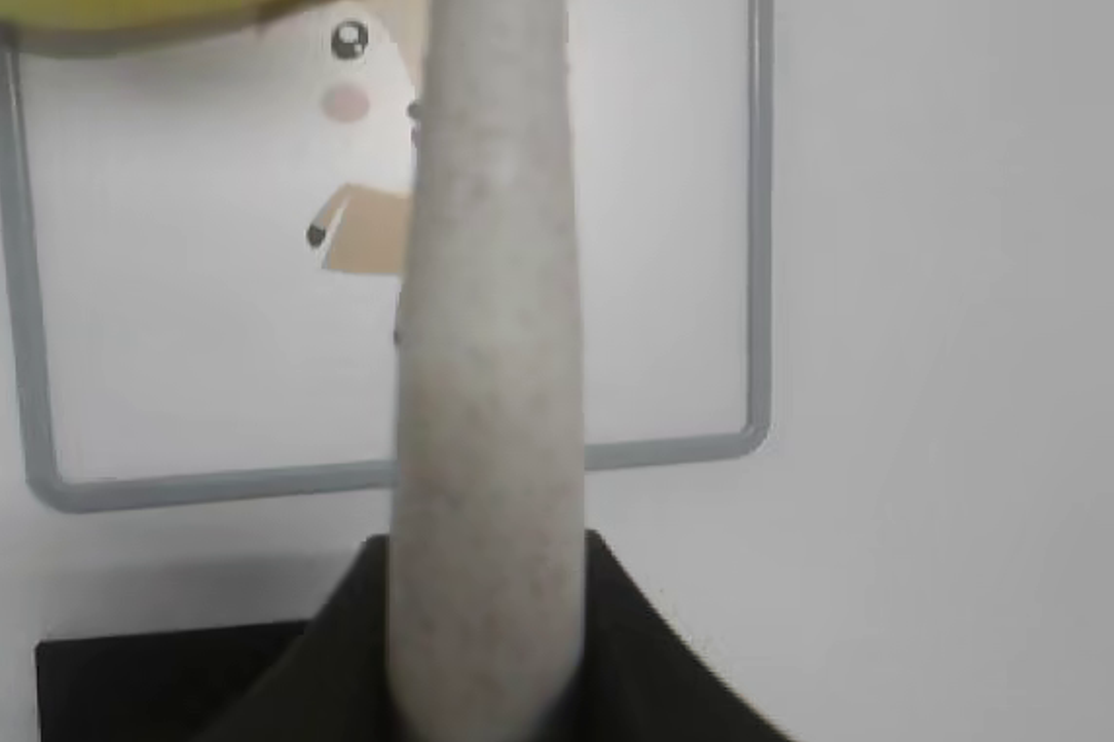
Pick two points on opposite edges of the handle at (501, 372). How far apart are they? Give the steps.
Actual span: about 1.8 cm
Opposite edges: (400, 372), (583, 372)
Apparent span = 583 - 400 = 183 px
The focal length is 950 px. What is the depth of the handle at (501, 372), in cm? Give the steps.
Distance from the camera = focal length * actual span / apparent span = 950 * 1.8 / 183 = 9.3 cm
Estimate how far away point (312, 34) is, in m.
0.266
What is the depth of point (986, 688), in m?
0.336
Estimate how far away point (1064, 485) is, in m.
0.332
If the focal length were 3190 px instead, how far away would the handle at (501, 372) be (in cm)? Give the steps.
Distance from the camera = focal length * actual span / apparent span = 3190 * 1.8 / 183 = 31.4 cm
